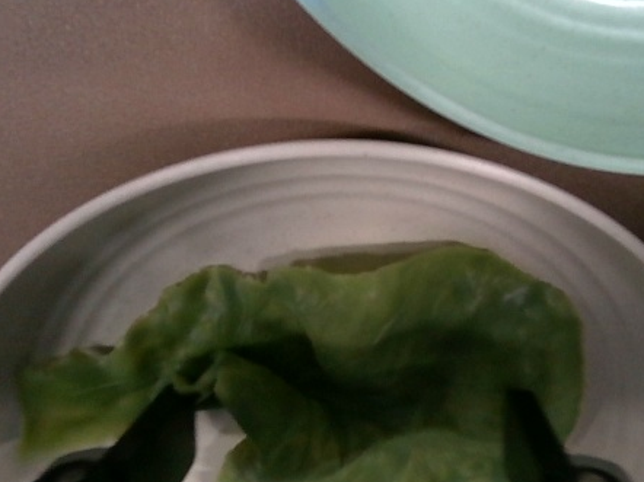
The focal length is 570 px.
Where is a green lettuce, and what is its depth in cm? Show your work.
Location: (363, 382)
Opposite edges: (25, 425), (581, 381)
Size in the image = √((581 − 25)² + (425 − 381)²) = 558 px
Actual size ≈ 14.1 cm
Depth = focal length × actual size / size in the image = 570 × 14.1 / 558 = 14.4 cm
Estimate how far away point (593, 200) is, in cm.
13.9
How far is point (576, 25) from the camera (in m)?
0.11
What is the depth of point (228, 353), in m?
0.14
